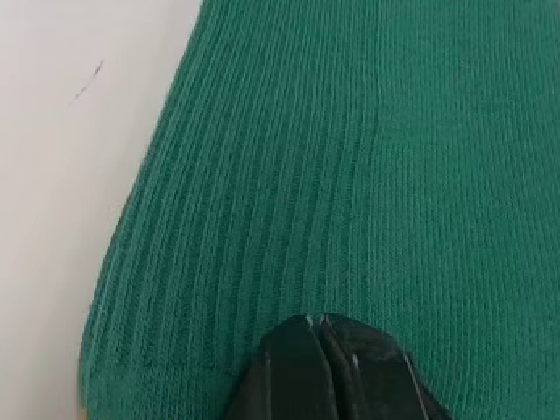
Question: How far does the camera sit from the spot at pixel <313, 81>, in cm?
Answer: 12.6 cm

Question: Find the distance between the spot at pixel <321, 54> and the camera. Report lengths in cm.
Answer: 13.1 cm

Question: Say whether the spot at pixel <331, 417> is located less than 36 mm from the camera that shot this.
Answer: Nope

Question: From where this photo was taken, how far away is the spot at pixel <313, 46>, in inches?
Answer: 5.2 in

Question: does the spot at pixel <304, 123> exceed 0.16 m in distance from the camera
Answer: Nope

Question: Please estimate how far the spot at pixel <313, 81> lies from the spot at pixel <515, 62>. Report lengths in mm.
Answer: 44 mm

